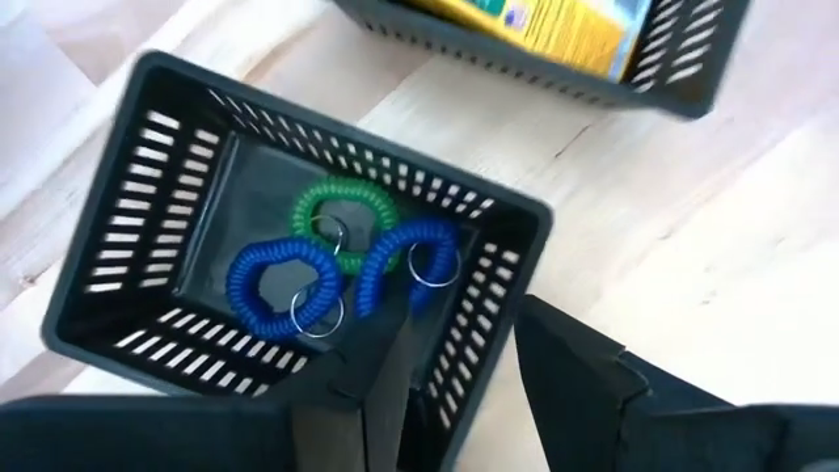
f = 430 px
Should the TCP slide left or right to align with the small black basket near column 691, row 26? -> Right.
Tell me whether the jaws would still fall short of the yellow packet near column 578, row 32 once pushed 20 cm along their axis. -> no
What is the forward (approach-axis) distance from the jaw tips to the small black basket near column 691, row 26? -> The small black basket near column 691, row 26: 0.086 m.
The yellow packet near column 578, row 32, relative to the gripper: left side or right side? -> Right, no doubt.
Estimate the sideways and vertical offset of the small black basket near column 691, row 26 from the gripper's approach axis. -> The gripper should go 0.094 m to the right and 0.078 m up.
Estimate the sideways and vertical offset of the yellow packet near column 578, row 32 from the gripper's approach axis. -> To line the gripper up with the yellow packet near column 578, row 32 in its own frame, it should move 0.054 m to the right and 0.077 m up.
